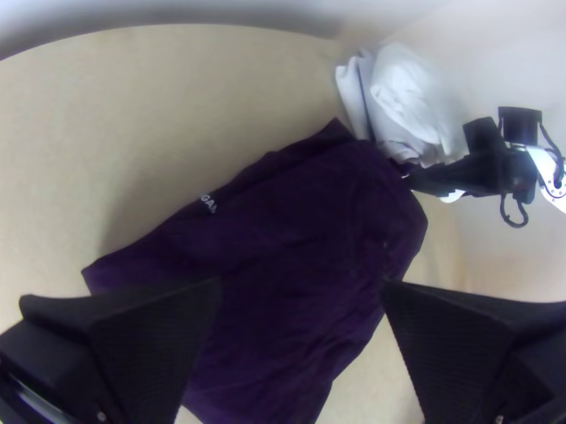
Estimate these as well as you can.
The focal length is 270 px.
How much more distant from the viewpoint is the spot at (226, 206) than the spot at (146, 243)? (in centimeters) Round it.

About 3 centimetres

How much more distant from the viewpoint is the spot at (244, 80) than the spot at (226, 283)? (in centimeters) Round it.

About 11 centimetres

How much more distant from the viewpoint is the spot at (451, 67) than the spot at (383, 49)? (in centimeters) Round it.

About 35 centimetres

